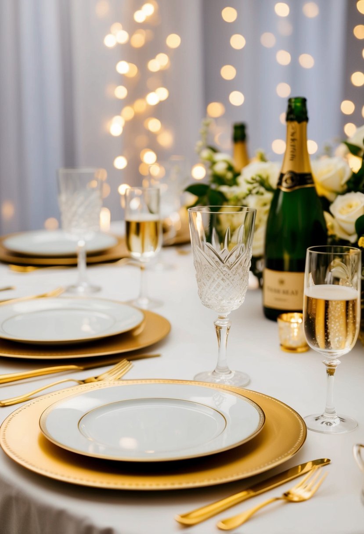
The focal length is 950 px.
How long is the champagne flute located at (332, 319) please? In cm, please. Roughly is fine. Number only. 20
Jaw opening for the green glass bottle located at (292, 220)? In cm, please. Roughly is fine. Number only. 9
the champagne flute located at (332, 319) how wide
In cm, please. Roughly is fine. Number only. 6
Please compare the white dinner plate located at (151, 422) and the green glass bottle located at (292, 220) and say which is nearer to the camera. white dinner plate
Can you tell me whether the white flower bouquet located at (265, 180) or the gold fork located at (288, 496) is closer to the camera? gold fork
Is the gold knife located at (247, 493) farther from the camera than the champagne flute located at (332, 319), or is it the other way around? champagne flute
